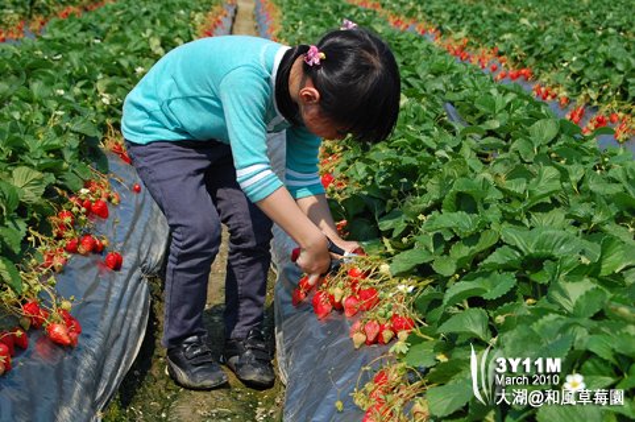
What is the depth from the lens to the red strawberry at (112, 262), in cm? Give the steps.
Opposite edges: (113, 251), (113, 270)
Actual size across the view ≈ 9.7 cm
Apparent size = 270 − 251 = 19 px
Focal length ≈ 800 px
Depth = focal length × actual size / apparent size = 800 × 9.7 / 19 = 408.4 cm
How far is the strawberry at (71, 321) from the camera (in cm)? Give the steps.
Opposite edges: (60, 308), (78, 334)
Actual size across the view ≈ 12.7 cm
Apparent size = √((78 − 60)² + (334 − 308)²) = 32 px
Depth = focal length × actual size / apparent size = 800 × 12.7 / 32 = 317.5 cm
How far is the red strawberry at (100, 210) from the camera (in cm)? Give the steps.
Opposite edges: (100, 199), (100, 217)
Actual size across the view ≈ 9.9 cm
Apparent size = 217 − 199 = 18 px
Depth = focal length × actual size / apparent size = 800 × 9.9 / 18 = 440.0 cm
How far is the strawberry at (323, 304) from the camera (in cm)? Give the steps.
Opposite edges: (322, 290), (322, 319)
Actual size across the view ≈ 12.5 cm
Apparent size = 319 − 290 = 29 px
Depth = focal length × actual size / apparent size = 800 × 12.5 / 29 = 344.8 cm
